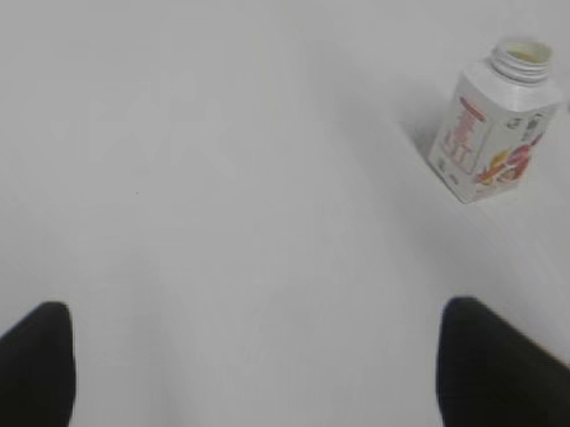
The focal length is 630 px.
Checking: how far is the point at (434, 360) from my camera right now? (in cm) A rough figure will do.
The camera is 41 cm from the point at (434, 360).
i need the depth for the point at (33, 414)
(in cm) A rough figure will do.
Estimated at 10 cm.
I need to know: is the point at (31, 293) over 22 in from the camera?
no
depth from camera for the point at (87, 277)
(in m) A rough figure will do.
The camera is 0.41 m from the point at (87, 277).
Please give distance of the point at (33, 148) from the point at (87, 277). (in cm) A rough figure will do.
Close to 13 cm.
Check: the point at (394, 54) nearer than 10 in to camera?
no
